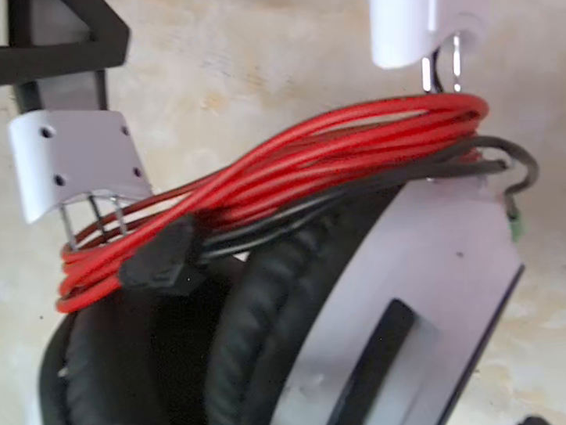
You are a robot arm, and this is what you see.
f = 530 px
Distance of the spot at pixel column 334, row 393 from the lens?
0.110 meters
Estimate depth: the black-padded earcups at pixel column 325, row 354.
0.109 meters
Any idea how far the spot at pixel column 266, row 391 is from the black-padded earcups at pixel column 325, row 354?
0.016 meters
What's the length of the vector from the spot at pixel column 261, row 63 to the spot at pixel column 198, row 38?
0.051 meters
Is the camera more than 0.9 meters away from the spot at pixel column 198, row 38?
nope
Tell me if the spot at pixel column 116, row 352 is beyond 0.079 meters from the camera.
yep
From the camera, how far is the spot at pixel column 304, row 12?
0.320 meters
